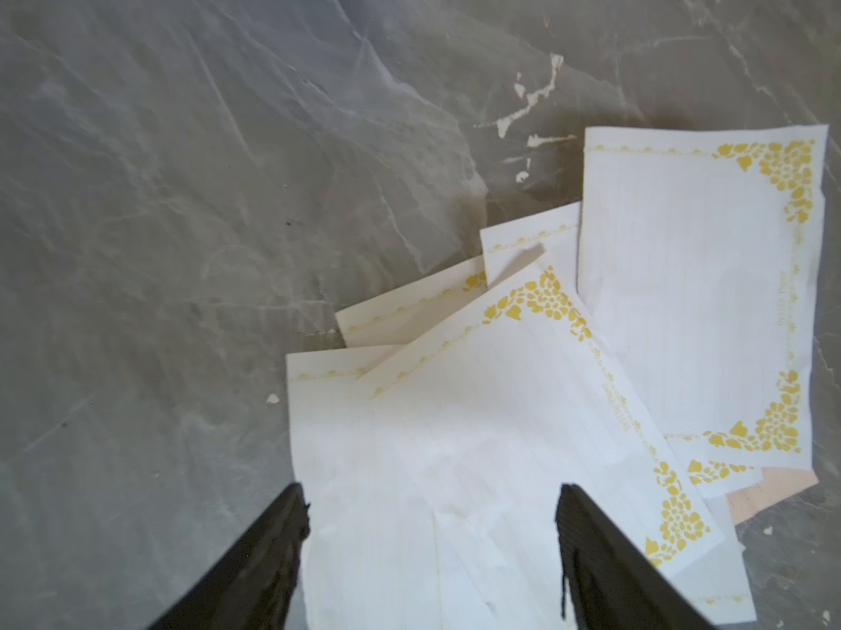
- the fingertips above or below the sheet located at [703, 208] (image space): below
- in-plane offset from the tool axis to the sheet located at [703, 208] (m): right 0.127, then up 0.052
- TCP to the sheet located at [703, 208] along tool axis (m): 0.101
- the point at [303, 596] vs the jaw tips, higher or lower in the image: lower
